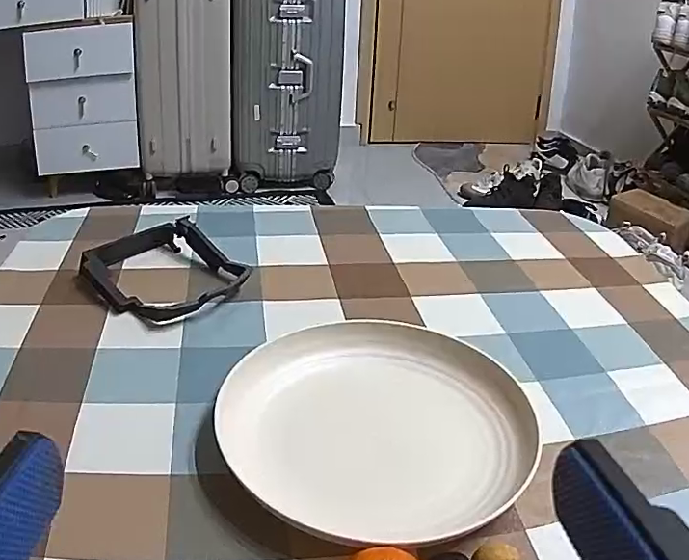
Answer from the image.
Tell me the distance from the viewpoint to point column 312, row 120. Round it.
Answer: 6 feet
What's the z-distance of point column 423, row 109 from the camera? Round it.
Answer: 8 feet
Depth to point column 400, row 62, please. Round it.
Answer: 8 feet
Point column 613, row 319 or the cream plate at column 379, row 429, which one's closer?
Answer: the cream plate at column 379, row 429
